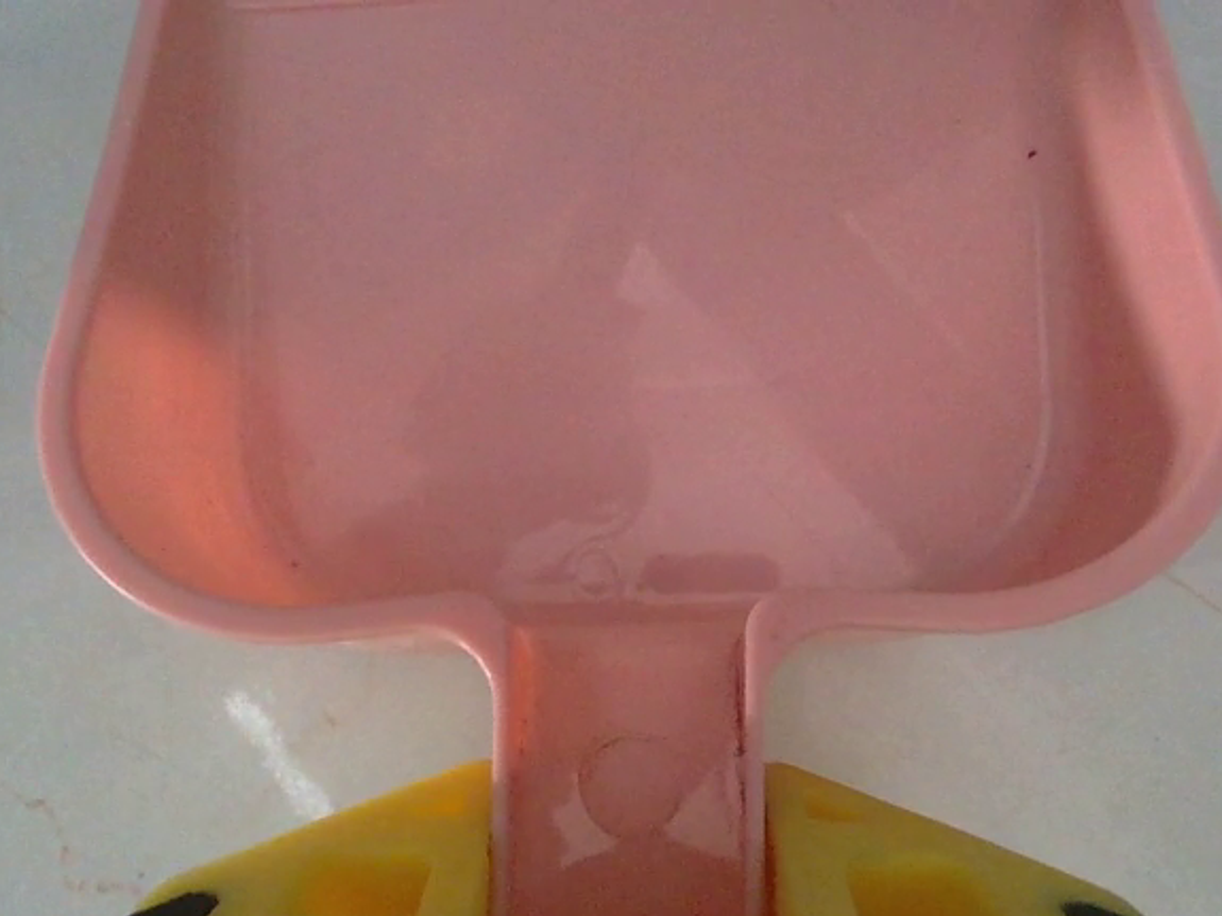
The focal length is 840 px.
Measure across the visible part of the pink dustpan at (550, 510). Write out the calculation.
Real size ~ 12.2 cm
Edge pixels: (58, 510), (1212, 510)
Size in the image = 1212 - 58 = 1154 px
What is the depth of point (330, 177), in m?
0.131
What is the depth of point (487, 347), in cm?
12.4
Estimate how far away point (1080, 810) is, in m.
0.108
